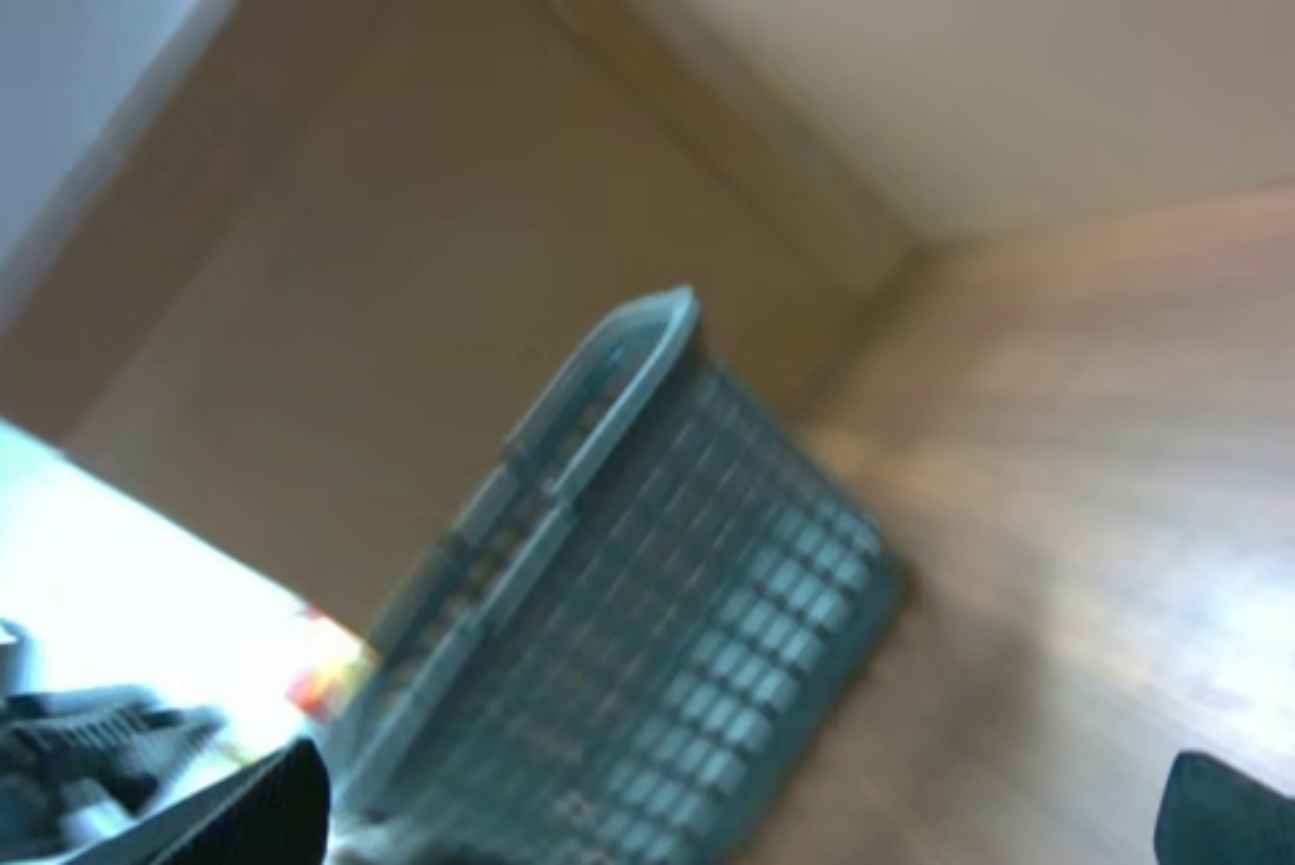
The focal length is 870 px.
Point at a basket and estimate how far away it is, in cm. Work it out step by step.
Pixel: (626, 637)
Edge pixels: (483, 852), (767, 418)
Apparent size = √((767 − 483)² + (852 − 418)²) = 519 px
Actual size ≈ 35.2 cm
Depth = focal length × actual size / apparent size = 870 × 35.2 / 519 = 59.0 cm
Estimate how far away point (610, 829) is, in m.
0.61
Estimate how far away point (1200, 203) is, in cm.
68.6
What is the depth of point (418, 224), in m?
0.92
